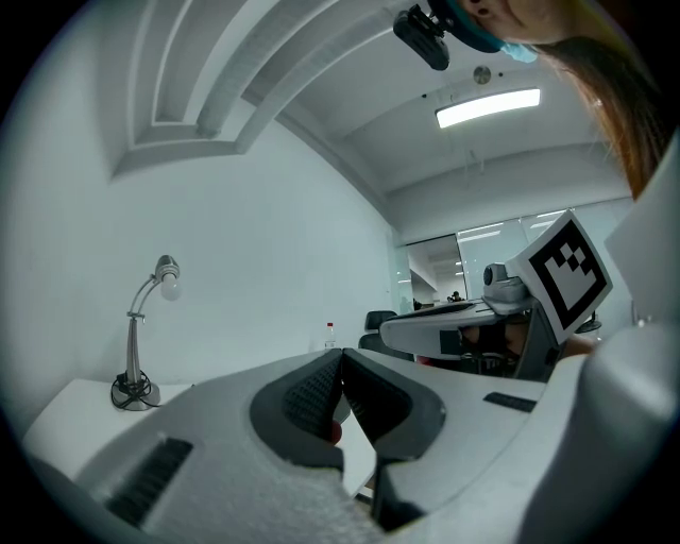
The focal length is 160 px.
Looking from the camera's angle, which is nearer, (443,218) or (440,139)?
(440,139)

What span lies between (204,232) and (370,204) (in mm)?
1872

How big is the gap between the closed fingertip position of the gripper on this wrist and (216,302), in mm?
667

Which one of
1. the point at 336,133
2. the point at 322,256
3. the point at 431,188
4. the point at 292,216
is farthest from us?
the point at 431,188

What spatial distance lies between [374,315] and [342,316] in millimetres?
445

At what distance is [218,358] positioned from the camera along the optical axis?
49.6cm

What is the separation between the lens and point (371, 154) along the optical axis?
86.33 inches

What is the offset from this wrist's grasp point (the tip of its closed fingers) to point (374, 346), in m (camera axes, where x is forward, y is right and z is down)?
(1.161, 0.278, 0.594)

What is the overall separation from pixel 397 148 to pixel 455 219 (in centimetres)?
150.5

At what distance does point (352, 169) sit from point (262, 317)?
2259mm

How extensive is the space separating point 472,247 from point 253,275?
9.636 ft

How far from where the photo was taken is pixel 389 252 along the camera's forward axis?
2227 mm

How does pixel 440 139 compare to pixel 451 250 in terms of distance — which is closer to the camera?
pixel 440 139

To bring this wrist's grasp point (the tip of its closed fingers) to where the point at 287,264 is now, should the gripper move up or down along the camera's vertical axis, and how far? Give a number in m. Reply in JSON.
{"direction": "up", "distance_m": 0.090}

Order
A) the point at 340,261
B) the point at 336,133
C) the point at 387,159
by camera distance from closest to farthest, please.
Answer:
the point at 340,261, the point at 336,133, the point at 387,159

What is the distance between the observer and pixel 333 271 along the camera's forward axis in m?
1.154

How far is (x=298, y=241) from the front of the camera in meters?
0.939

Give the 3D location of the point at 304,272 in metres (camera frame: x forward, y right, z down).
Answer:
(0.939, -0.216, 0.011)

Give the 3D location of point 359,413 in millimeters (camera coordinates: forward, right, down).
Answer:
(80, 12, 89)

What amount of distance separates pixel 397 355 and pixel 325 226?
1.249 metres

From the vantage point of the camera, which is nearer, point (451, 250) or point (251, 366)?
point (251, 366)

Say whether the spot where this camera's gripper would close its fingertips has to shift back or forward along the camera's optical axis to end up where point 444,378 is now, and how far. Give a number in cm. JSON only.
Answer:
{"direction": "back", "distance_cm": 5.2}

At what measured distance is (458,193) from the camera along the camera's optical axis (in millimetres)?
2312

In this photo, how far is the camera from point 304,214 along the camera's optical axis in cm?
102.0

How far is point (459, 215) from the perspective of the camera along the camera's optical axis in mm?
2296

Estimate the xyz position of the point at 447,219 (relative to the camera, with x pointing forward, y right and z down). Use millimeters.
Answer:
(2412, 1851, -890)

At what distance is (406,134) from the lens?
1785 mm
